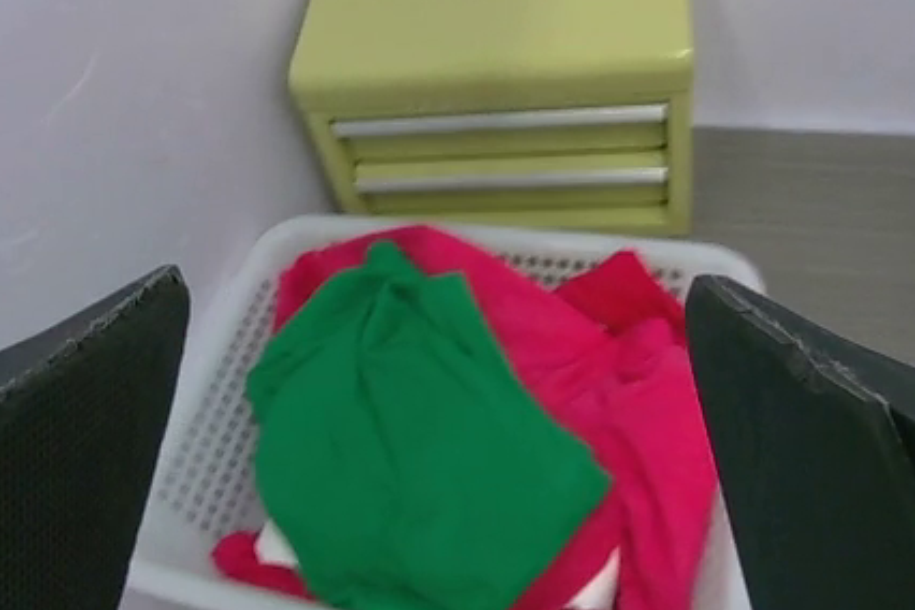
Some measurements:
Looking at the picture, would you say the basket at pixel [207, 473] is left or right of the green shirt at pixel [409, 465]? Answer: left
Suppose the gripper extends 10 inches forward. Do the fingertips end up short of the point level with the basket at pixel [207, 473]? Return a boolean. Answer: false
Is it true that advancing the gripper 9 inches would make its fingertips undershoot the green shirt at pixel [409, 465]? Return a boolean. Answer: false
